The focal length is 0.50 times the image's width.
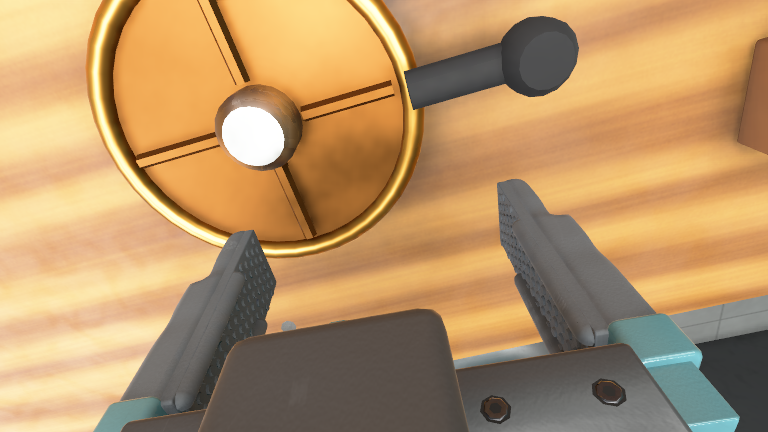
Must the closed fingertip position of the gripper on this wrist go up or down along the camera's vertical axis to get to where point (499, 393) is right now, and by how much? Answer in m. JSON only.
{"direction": "down", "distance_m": 0.022}

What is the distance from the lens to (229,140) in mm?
167

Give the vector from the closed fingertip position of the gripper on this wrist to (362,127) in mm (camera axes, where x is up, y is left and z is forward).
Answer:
(49, 8, 27)

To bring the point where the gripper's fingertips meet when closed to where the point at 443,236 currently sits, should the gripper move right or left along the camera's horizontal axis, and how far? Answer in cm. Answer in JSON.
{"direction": "right", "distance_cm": 3.9}

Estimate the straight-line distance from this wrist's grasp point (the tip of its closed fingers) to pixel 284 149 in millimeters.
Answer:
56

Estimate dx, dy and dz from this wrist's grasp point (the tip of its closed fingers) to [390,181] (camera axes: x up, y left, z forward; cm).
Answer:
(2.5, -0.5, 3.7)

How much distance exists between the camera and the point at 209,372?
106 mm

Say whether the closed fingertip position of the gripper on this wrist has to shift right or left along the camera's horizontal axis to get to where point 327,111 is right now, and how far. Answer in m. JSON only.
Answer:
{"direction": "left", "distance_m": 0.023}

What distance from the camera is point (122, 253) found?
0.248 m

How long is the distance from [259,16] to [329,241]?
0.109 meters

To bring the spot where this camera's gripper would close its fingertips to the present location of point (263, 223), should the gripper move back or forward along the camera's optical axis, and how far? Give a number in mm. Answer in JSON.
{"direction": "forward", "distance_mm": 51}

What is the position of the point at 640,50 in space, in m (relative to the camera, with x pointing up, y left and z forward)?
(0.083, -0.129, 0.197)

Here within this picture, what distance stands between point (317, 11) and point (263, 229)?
0.110 meters

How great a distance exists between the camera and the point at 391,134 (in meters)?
0.187

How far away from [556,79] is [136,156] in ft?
0.609

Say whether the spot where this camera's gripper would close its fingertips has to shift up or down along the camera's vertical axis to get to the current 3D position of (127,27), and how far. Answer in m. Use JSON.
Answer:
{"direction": "up", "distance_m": 0.085}

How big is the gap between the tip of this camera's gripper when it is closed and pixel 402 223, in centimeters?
8.6

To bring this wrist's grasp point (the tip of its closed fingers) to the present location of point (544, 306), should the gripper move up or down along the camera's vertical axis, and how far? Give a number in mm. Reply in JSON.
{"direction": "down", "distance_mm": 19}

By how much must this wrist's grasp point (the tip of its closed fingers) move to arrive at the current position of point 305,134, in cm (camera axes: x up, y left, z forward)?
(4.6, 3.5, 2.8)

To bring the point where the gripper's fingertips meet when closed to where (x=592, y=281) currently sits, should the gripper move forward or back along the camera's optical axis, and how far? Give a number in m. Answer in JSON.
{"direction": "back", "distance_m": 0.064}
